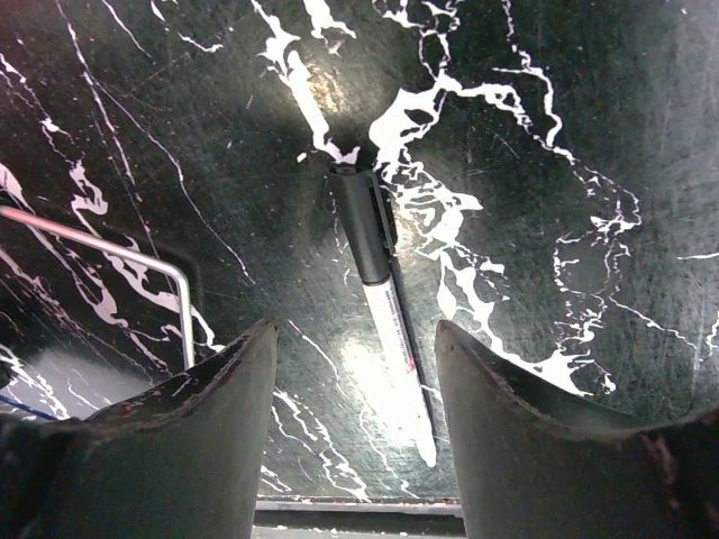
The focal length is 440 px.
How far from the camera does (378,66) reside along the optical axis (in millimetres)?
121

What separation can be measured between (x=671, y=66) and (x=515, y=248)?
6.2 centimetres

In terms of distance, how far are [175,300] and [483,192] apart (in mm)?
148

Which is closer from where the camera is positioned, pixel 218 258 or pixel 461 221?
pixel 461 221

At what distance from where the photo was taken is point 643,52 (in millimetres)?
103

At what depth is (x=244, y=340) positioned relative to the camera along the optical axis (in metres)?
0.122

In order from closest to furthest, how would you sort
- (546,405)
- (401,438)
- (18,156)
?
(546,405), (18,156), (401,438)

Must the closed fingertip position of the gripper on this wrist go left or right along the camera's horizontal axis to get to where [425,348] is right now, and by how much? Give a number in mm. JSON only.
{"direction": "right", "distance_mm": 27}

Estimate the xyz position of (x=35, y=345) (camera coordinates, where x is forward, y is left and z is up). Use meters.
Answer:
(0.268, 0.202, -0.044)

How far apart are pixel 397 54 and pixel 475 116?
0.089 feet

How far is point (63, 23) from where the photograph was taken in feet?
0.446

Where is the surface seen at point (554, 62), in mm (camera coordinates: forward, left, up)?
(109, -48, 53)

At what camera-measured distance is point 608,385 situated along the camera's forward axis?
0.169 meters

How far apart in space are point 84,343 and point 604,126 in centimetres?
27.3

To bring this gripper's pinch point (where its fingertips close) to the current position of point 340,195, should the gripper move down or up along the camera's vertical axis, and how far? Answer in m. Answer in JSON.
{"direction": "up", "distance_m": 0.044}

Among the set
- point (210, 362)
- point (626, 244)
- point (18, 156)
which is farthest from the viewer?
point (18, 156)

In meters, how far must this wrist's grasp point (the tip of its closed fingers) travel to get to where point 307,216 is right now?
0.045

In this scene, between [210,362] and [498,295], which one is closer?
[210,362]

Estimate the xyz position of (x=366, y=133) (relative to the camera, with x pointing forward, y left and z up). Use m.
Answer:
(0.133, -0.001, 0.043)

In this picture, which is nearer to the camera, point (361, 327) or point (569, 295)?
point (569, 295)

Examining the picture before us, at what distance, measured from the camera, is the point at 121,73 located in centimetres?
14.1

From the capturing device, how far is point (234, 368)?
3.90 inches

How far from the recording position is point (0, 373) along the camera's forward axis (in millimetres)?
299

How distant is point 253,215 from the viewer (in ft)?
0.534

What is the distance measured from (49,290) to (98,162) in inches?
3.99

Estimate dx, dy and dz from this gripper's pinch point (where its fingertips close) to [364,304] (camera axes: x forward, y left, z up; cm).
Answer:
(2.7, -0.2, 0.7)

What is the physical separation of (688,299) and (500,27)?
0.103 metres
